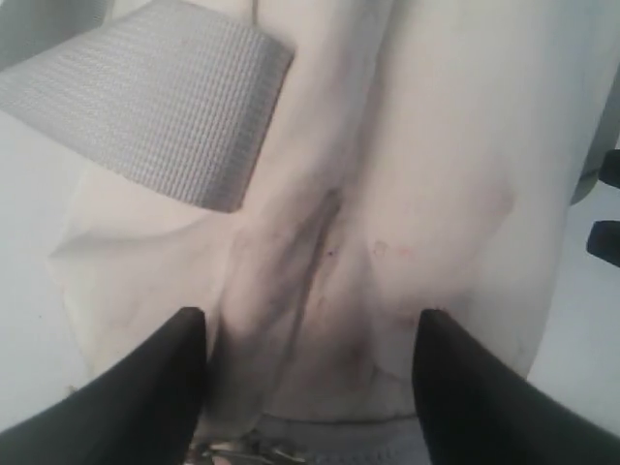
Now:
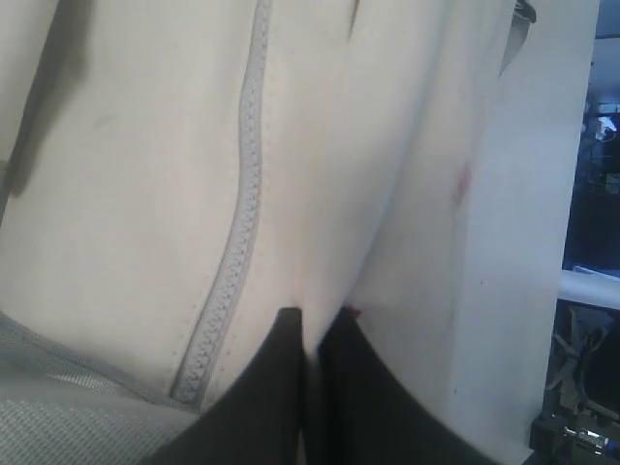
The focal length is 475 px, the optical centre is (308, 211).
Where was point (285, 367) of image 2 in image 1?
on the gripper
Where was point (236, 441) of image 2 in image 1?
on the gripper
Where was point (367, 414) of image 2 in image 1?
on the gripper
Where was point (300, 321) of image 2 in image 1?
on the gripper
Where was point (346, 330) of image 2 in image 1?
on the gripper
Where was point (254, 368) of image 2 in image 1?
on the gripper
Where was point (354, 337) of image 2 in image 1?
on the gripper
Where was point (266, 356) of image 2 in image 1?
on the gripper
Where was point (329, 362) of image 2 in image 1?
on the gripper
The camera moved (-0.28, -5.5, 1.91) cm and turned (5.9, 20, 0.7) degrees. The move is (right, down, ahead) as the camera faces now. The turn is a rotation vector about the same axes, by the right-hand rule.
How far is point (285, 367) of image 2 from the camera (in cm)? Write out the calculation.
Match in image 1: it moves with the camera, so can't triangulate
Estimated depth ≈ 8.7 cm
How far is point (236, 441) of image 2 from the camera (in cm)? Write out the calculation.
Match in image 1: it moves with the camera, so can't triangulate
Estimated depth ≈ 6.4 cm
